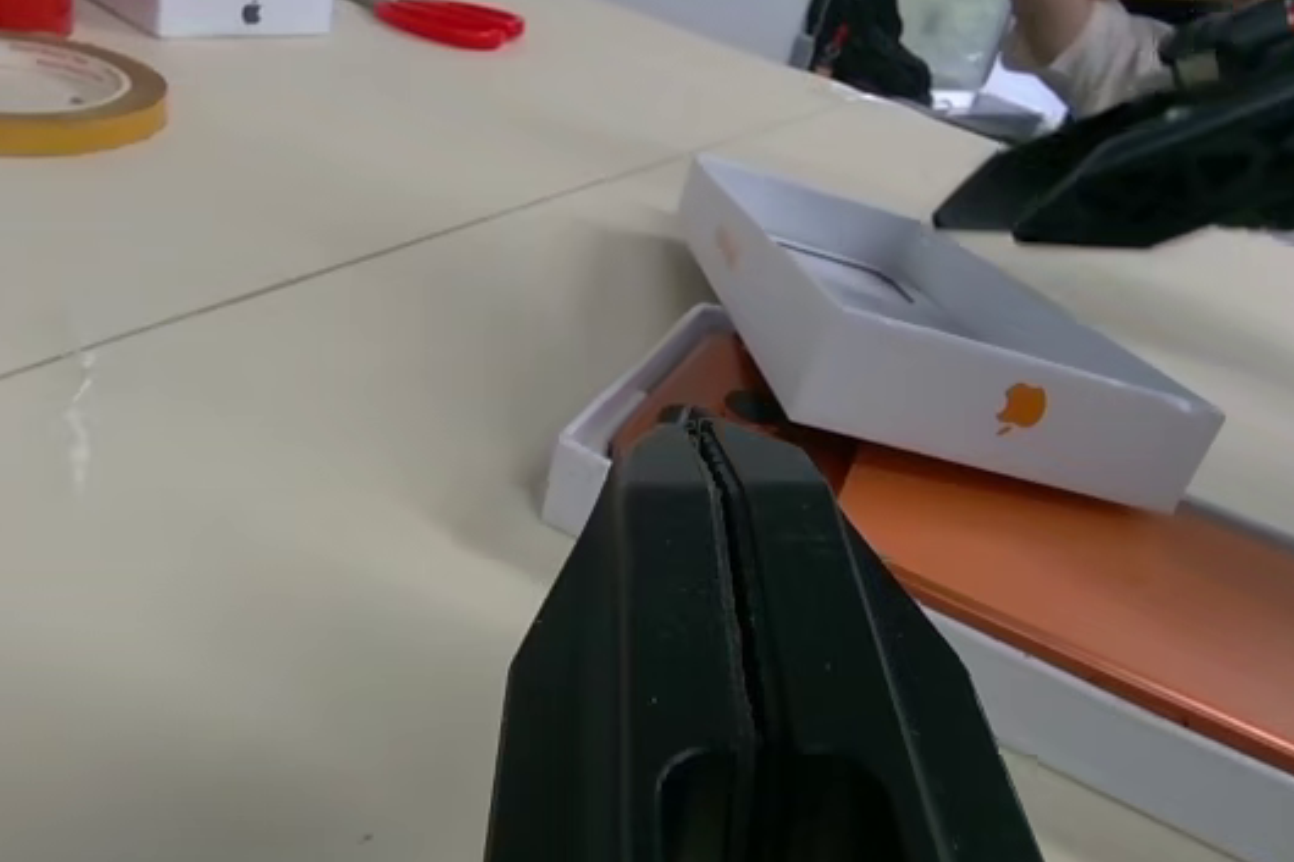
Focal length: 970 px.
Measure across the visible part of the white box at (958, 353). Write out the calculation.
True size ≈ 12.7 cm
Edge pixels: (704, 273), (1214, 434)
Apparent size = sqrt((1214 - 704)^2 + (434 - 273)^2) = 535 px
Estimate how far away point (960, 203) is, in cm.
28.2
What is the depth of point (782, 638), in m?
0.06
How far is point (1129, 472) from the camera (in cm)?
21.3
